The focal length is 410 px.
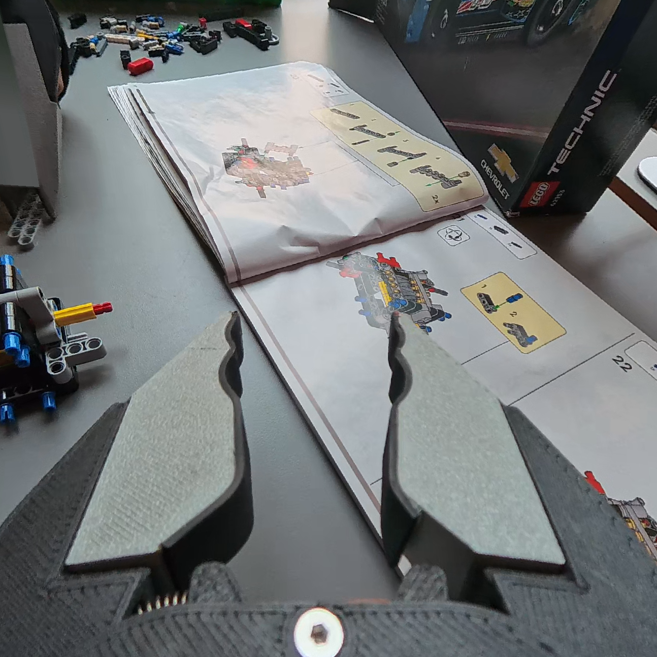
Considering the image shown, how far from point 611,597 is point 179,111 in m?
0.395

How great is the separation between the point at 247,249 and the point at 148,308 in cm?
6.3

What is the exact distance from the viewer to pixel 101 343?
183mm

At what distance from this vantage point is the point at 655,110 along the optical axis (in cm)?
25.5

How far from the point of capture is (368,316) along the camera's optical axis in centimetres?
22.5

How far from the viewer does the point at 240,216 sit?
24.6cm

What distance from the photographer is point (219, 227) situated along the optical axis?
236 mm

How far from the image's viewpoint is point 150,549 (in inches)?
2.35

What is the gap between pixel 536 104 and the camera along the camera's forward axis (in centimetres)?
26.7

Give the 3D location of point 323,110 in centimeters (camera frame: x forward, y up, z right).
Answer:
(36.8, 18.7, -0.6)

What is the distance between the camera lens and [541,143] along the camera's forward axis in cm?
26.2

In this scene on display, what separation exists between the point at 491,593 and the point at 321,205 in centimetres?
24.4

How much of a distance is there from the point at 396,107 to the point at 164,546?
41.5cm

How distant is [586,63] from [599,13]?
2.1 centimetres

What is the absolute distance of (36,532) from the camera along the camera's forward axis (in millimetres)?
62

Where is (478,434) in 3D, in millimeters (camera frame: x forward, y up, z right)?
(85, -22, 31)

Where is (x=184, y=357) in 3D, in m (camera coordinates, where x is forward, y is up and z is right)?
(0.107, -0.008, -0.039)
